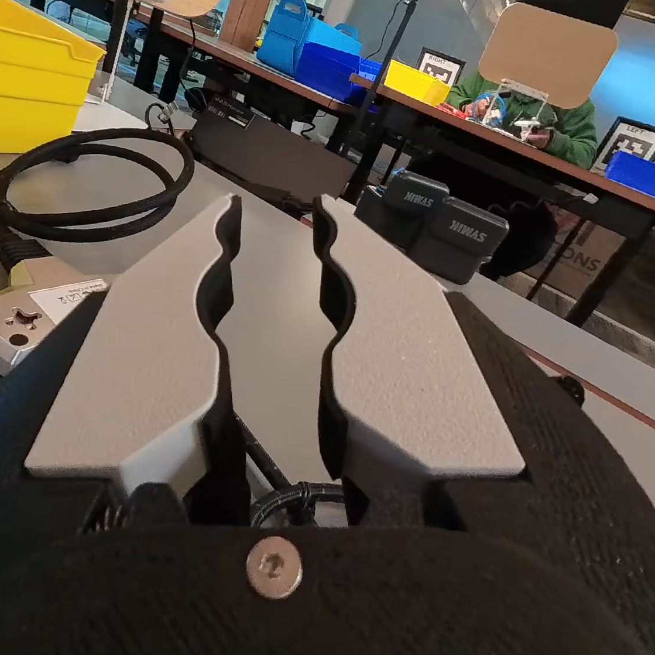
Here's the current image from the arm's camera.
Prompt: What is the distance between the camera and point column 391, row 254? No need to be exact. Don't use digits.
Response: Eleven centimetres.

Prompt: What's the distance to point column 389, row 219 from the camera position? No need to be exact. Don't use digits.
Response: Fifty-six centimetres.

Prompt: Using depth, how far is point column 277, row 198 from point column 534, row 489? No need to be exact. Don't use digits.
Response: Fifty-three centimetres.

Prompt: What depth would a depth sensor at the camera report for point column 57, row 192? No need to be exact. Don't use digits.
Response: Thirty-three centimetres.

Prompt: Where along the depth axis is point column 583, row 483, counting from the camera? No need to be exact. Don't use digits.
Response: Seven centimetres.

